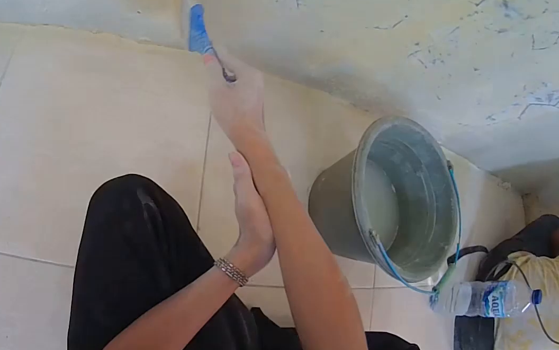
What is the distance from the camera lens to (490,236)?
0.933 m

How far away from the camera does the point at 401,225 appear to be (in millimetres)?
644

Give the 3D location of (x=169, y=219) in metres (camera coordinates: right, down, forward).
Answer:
(-0.116, 0.047, 0.329)

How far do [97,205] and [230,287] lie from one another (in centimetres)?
17.2

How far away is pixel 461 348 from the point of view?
74.8 cm

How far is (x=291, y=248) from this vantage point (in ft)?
1.005

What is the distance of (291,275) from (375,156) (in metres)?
0.434

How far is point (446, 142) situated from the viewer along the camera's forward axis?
34.41 inches

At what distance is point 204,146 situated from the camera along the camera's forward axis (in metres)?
0.554

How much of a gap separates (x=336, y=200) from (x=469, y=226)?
612mm

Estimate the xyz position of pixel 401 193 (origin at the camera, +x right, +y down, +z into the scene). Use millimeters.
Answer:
(260, 36, 655)

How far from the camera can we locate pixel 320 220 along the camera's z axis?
1.986ft

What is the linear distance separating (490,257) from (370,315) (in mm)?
567

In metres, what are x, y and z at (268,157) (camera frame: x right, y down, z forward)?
(-0.012, -0.018, 0.337)

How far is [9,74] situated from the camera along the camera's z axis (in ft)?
1.329

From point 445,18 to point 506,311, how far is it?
1.974ft

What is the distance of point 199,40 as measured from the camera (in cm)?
37.8
